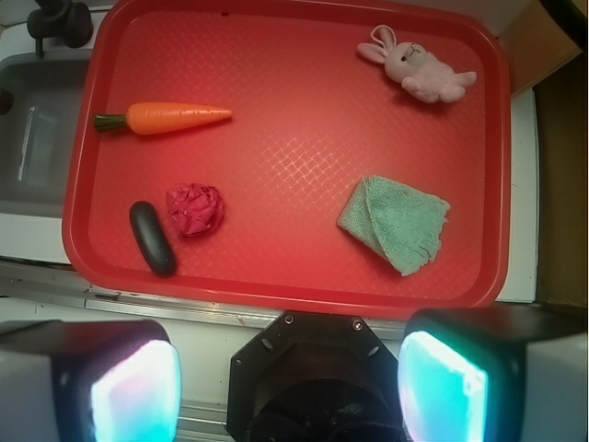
the carrot at x=175, y=117 observed depth	10.8 inches
depth to the tray at x=294, y=285	11.1 inches
line length the carrot at x=175, y=117 to the tray at x=294, y=285	7.5 inches
the surface at x=28, y=277 ↔ the surface at x=526, y=203 distance	20.1 inches
the surface at x=199, y=31–the surface at x=309, y=181 distance	7.7 inches
viewer distance to the surface at x=244, y=27	11.9 inches
